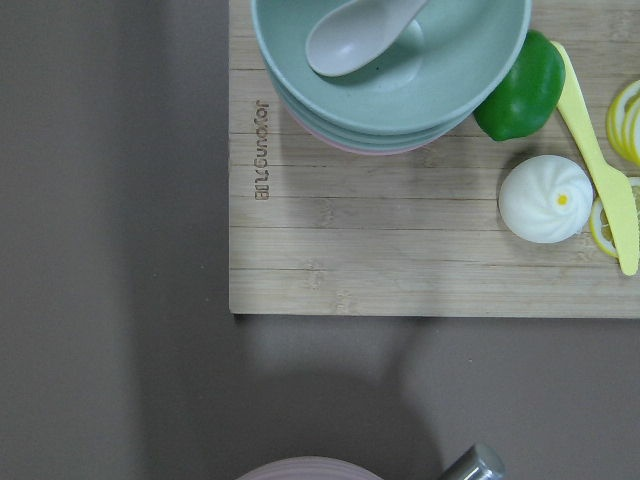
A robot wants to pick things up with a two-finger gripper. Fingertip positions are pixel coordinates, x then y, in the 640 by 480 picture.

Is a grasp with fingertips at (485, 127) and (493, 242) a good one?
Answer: No

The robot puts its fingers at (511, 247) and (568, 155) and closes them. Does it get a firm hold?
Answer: Yes

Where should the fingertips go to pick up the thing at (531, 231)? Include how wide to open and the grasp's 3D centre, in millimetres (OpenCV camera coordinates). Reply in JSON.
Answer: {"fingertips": [[535, 142], [540, 257]], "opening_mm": 80, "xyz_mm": [152, -26, 323]}

